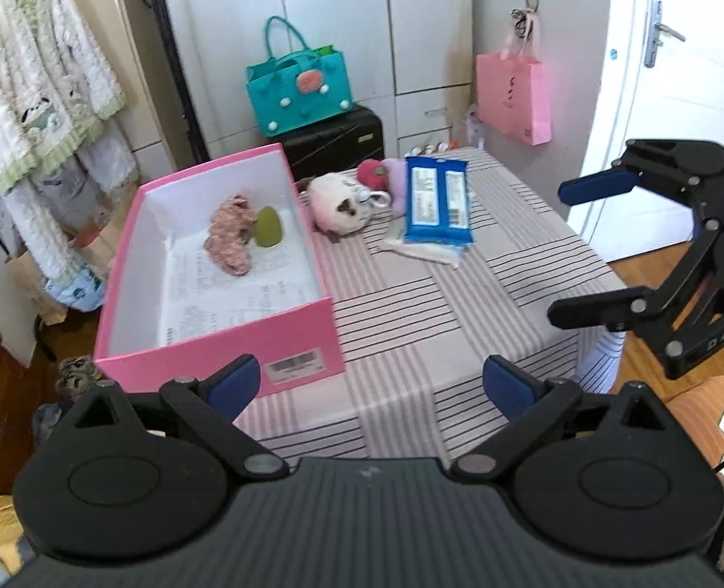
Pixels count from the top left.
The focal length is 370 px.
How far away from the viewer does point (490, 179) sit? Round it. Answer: approx. 0.52 m
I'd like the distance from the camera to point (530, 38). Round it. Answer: approx. 0.77 m
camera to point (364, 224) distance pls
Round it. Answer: approx. 0.44 m
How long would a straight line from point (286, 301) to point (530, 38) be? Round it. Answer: approx. 1.01 m
